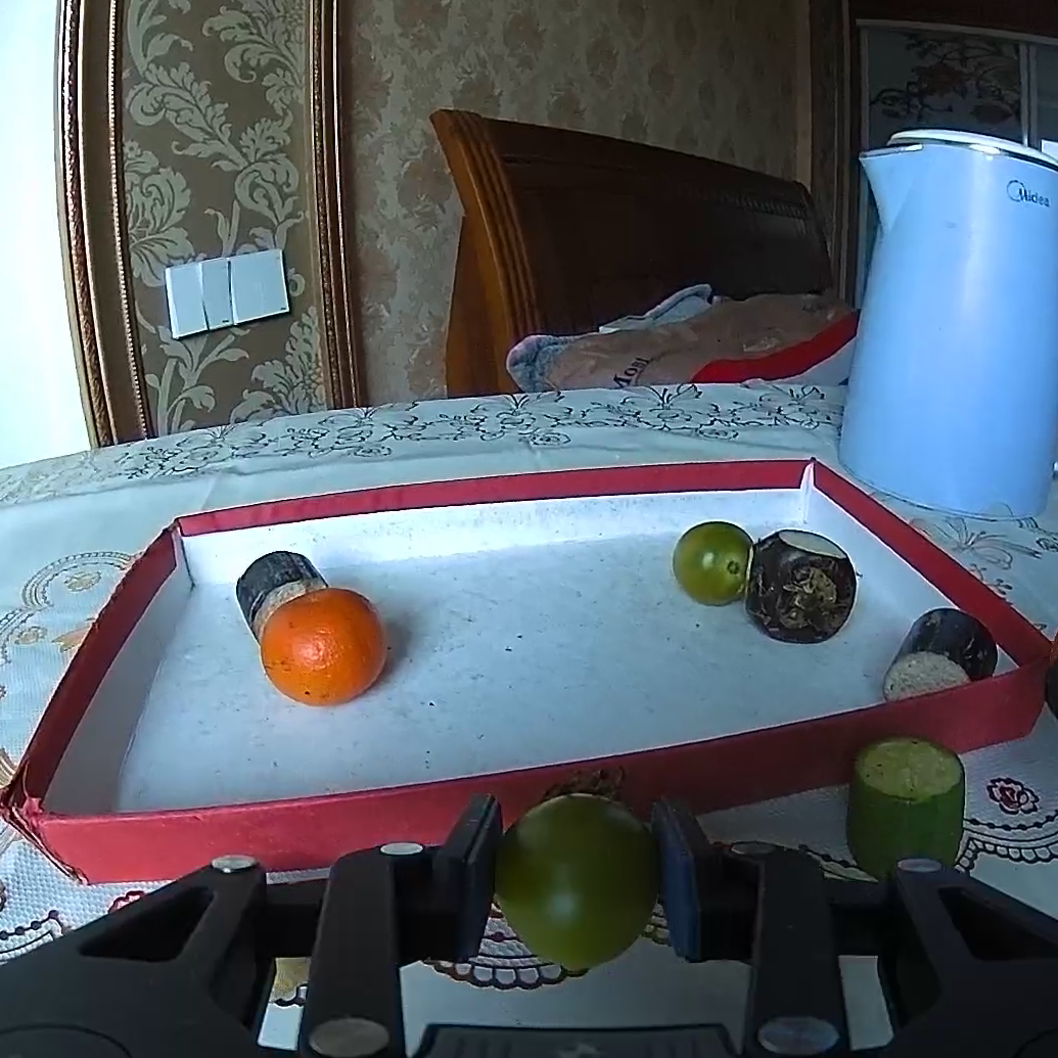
### I'd like to know the width of the green round fruit near (x=575, y=878). Answer in a sentence.
The green round fruit near (x=575, y=878) has a width of 3 centimeters.

### Give me the range from the camera to the blue electric kettle. Answer in a sentence.
The blue electric kettle is at a depth of 39 centimeters.

### depth of the wooden headboard
Answer in a sentence.
From where the picture was taken, the wooden headboard is about 128 centimeters away.

